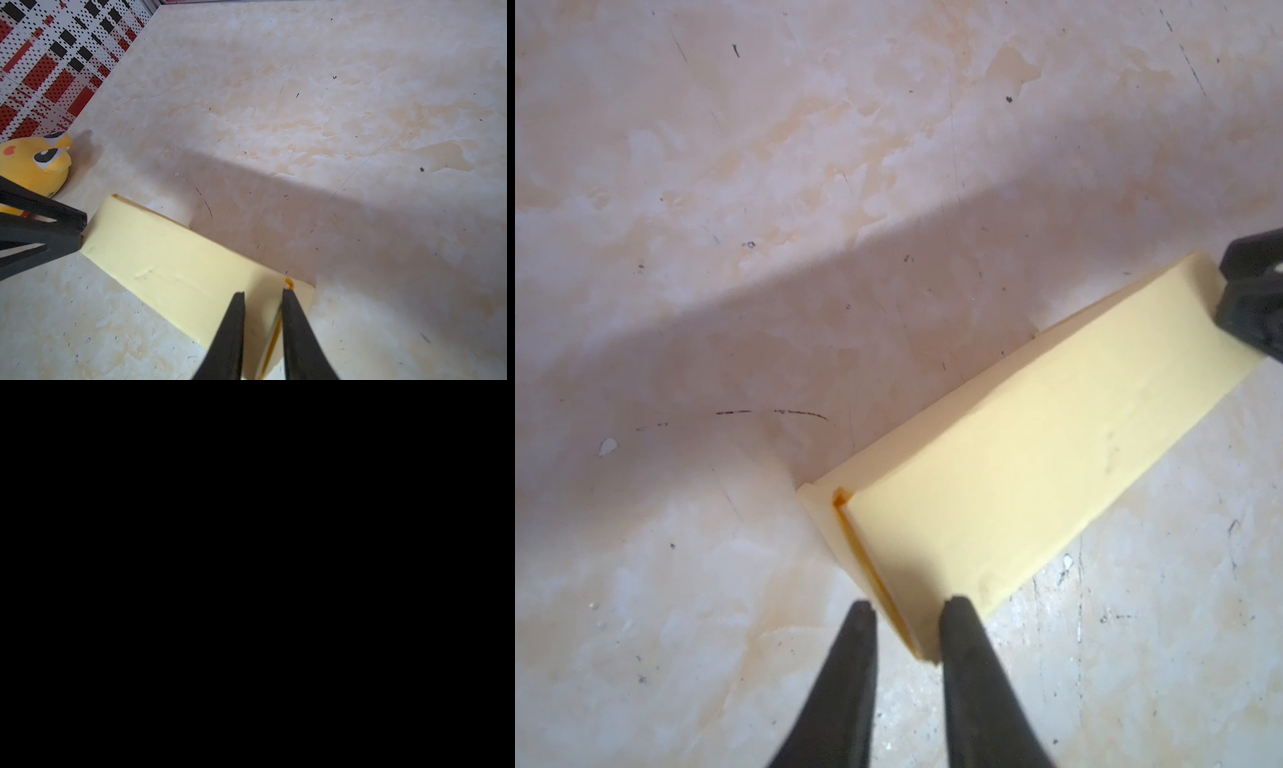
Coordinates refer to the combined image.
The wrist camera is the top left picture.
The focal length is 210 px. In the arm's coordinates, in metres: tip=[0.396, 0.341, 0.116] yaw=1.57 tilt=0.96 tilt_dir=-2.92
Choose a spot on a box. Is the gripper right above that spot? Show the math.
Box: at (167, 259)
Spot straight below the gripper: (260, 308)
Error right in the picture: about -0.057 m
Error up in the picture: about 0.021 m
Picture right, in the arm's axes = (cos(yaw), sin(yaw)) = (cos(1.57), sin(1.57)) = (0.001, 1.000)
Picture up, in the arm's axes = (-sin(yaw), cos(yaw)) = (-1.000, 0.001)
Move = error right * picture right + error up * picture up = -0.057 * (0.001, 1.000) + 0.021 * (-1.000, 0.001) = (-0.021, -0.057) m
Goal = tip + move = (0.396, 0.341) + (-0.021, -0.057) = (0.375, 0.284) m
Distance to move = sqrt((-0.021)^2 + (-0.057)^2) = 0.061 m
Lined up (within 0.02 m)? 0.061 >= 0.02, so no
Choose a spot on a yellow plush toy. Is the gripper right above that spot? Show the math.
Yellow plush toy: at (32, 164)
Spot straight below the gripper: (260, 308)
Error right in the picture: about -0.355 m
Error up in the picture: about 0.159 m
Picture right, in the arm's axes = (cos(yaw), sin(yaw)) = (cos(1.57), sin(1.57)) = (0.001, 1.000)
Picture up, in the arm's axes = (-sin(yaw), cos(yaw)) = (-1.000, 0.001)
Move = error right * picture right + error up * picture up = -0.355 * (0.001, 1.000) + 0.159 * (-1.000, 0.001) = (-0.159, -0.355) m
Goal = tip + move = (0.396, 0.341) + (-0.159, -0.355) = (0.237, -0.014) m
Distance to move = sqrt((-0.159)^2 + (-0.355)^2) = 0.389 m
Lined up (within 0.02 m)? 0.389 >= 0.02, so no
